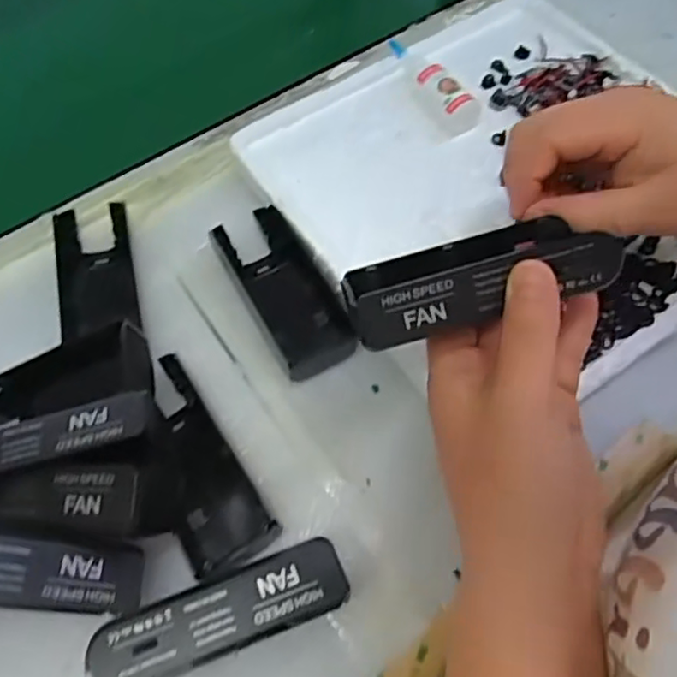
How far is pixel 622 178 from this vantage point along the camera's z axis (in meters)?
0.299

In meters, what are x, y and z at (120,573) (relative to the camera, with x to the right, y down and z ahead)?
(-0.093, 0.098, 0.270)

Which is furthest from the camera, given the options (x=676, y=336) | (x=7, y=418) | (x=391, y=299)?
(x=676, y=336)

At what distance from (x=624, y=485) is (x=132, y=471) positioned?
24.4cm

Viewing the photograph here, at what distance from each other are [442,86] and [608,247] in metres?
0.205

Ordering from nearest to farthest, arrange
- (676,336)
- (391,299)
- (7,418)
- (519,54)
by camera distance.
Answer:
1. (391,299)
2. (7,418)
3. (676,336)
4. (519,54)

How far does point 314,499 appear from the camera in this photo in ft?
1.067

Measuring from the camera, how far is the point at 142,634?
0.257m

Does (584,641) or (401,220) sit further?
(401,220)

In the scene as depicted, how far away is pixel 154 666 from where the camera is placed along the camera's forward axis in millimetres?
252

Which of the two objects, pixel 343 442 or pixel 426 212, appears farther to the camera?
pixel 426 212

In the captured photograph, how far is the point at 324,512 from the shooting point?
1.057 ft

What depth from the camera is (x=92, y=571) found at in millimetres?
261

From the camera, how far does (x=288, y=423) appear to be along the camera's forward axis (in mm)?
341

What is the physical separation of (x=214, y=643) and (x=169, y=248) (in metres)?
0.227

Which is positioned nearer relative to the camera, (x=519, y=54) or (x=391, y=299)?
(x=391, y=299)

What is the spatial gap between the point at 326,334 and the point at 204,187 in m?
0.139

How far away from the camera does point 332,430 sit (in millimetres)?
338

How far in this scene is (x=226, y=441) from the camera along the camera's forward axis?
335 mm

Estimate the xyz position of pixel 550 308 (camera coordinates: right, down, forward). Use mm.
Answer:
(77, -12, 244)

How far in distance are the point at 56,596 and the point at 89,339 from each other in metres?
0.117

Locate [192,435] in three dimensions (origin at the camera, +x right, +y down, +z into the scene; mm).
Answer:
(-78, 50, 333)

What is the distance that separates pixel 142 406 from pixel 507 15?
40.2 cm
